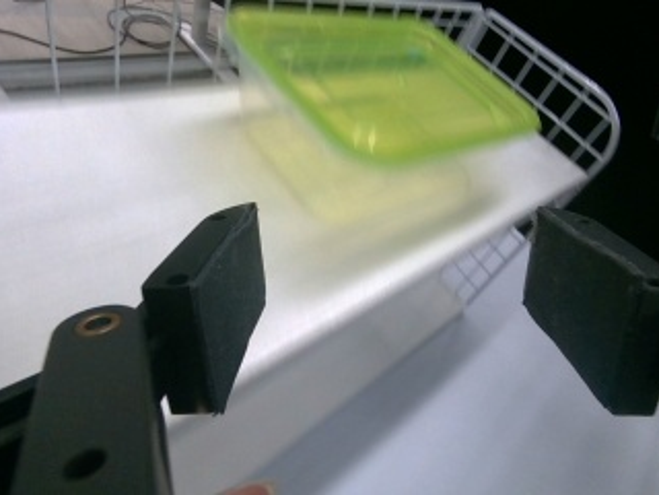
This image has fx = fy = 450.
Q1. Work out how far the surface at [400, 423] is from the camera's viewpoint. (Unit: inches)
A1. 14.6 in.

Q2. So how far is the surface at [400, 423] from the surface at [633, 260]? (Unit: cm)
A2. 32.9 cm.

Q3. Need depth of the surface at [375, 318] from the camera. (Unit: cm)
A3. 41.6 cm.

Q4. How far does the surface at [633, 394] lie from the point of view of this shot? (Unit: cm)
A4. 7.7 cm.

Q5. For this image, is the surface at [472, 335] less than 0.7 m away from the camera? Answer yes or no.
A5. Yes.

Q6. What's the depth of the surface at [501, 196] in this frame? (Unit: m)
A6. 0.266 m.

